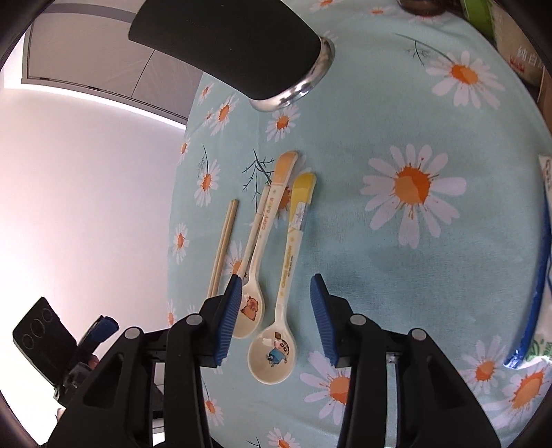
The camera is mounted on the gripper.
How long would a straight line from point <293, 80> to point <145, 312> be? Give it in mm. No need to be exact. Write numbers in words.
One thousand four hundred sixty-five millimetres.

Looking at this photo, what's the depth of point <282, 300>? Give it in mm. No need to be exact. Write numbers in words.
One hundred thirty-six millimetres.

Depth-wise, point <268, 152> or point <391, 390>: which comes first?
Point <391, 390>.

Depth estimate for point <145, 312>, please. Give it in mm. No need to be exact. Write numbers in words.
One thousand one hundred twenty-three millimetres.

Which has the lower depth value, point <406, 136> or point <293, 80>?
Point <406, 136>.

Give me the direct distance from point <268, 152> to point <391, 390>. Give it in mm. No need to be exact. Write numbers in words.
Two hundred nine millimetres.

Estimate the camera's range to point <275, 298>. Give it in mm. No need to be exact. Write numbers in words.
One hundred fifty-six millimetres.

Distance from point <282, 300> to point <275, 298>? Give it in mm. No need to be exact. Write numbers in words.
Twenty-one millimetres.

